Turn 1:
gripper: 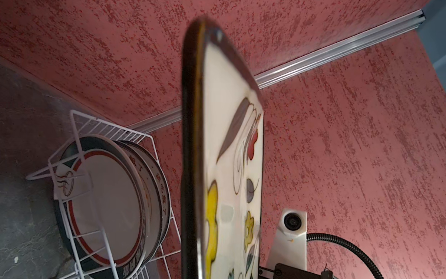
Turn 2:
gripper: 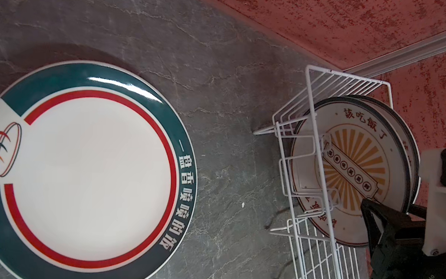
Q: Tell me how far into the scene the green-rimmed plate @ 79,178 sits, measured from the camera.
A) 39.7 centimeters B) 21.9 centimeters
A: B
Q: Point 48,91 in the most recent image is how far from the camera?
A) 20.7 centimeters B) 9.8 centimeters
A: A
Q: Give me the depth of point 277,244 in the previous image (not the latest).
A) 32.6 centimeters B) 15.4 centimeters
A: A
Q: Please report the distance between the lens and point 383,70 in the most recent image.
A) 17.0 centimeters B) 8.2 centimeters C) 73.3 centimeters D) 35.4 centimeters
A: C
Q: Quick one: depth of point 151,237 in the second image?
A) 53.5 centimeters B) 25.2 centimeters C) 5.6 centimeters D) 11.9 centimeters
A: B
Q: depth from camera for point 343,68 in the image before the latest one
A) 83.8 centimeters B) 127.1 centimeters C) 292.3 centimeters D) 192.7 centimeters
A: A
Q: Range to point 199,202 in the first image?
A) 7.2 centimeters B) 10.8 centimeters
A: A
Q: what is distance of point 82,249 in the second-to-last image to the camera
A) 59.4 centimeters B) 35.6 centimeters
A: B
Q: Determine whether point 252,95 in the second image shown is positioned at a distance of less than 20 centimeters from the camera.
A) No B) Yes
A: A
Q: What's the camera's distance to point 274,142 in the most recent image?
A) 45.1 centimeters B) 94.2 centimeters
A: A
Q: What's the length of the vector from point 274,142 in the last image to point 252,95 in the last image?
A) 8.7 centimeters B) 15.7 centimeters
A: A
